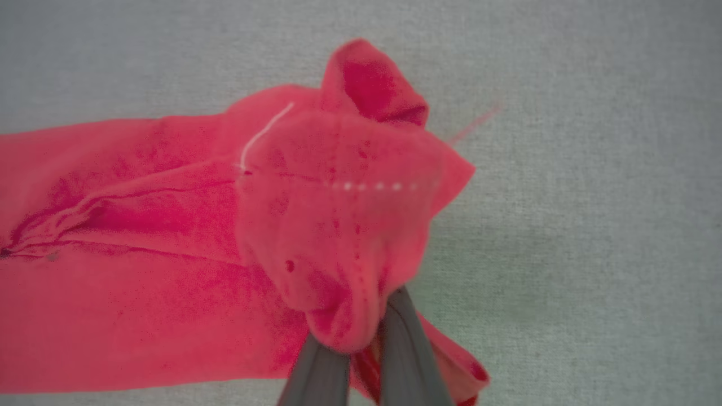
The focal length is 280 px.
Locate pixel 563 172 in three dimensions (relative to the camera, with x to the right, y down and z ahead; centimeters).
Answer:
(10.1, -1.5, 13.5)

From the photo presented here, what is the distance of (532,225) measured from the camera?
134 millimetres

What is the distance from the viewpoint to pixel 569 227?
0.132 m

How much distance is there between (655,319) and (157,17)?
33.8cm

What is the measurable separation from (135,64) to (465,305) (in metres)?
0.246

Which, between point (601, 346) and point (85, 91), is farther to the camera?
point (85, 91)

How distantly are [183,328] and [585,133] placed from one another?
224 millimetres

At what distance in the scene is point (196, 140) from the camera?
0.141 metres

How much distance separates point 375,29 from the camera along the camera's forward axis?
0.526ft

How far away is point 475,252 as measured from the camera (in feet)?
0.444

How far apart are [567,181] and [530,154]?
0.072 ft

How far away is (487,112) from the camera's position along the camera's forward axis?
0.144 m

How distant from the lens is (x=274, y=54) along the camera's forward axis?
164 mm

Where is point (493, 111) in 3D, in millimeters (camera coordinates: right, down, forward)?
(70, -47, 144)

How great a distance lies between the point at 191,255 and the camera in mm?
136

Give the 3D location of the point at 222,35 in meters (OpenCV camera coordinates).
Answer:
(-0.087, -0.105, 0.171)

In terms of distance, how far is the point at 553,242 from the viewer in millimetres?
132

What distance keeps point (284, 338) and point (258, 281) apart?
29 millimetres

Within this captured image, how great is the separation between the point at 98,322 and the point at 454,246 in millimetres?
189

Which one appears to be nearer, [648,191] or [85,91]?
[648,191]
